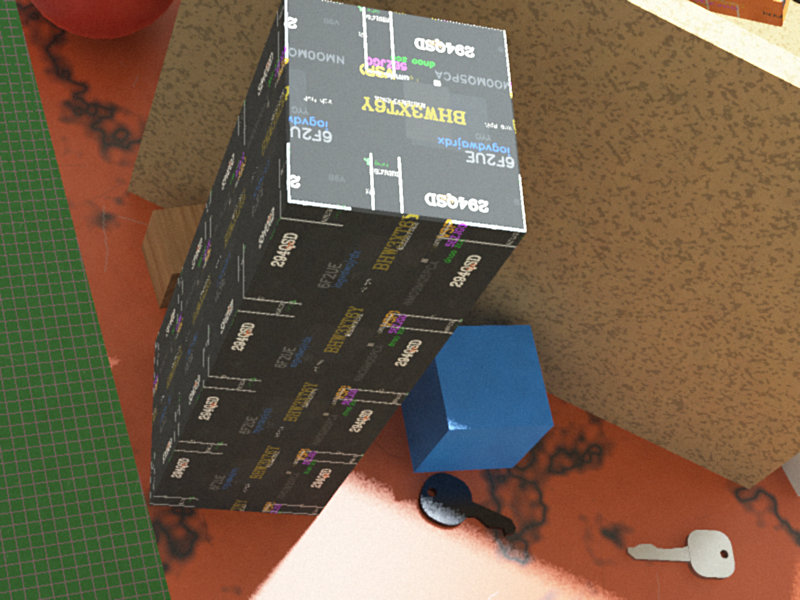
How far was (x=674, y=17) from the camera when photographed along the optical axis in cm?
46.2

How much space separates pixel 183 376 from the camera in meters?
0.520

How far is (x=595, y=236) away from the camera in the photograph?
21.80 inches

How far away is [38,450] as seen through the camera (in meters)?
1.334

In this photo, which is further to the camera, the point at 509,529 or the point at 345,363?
the point at 509,529

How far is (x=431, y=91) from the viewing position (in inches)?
16.40

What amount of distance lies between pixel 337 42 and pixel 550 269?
190 mm

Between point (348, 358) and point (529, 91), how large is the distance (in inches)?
4.50

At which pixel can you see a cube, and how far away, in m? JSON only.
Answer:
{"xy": [478, 402], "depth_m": 0.581}

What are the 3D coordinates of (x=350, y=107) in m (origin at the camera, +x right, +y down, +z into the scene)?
(-0.013, -0.052, 0.405)

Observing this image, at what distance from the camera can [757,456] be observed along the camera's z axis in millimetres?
633

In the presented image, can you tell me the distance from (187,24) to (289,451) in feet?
0.516

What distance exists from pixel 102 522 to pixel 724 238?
90.3cm

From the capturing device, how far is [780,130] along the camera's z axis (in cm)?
48.1

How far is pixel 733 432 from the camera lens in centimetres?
62.5

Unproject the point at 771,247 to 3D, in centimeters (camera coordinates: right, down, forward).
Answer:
(13.1, -1.9, 52.7)

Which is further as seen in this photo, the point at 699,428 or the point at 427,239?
the point at 699,428
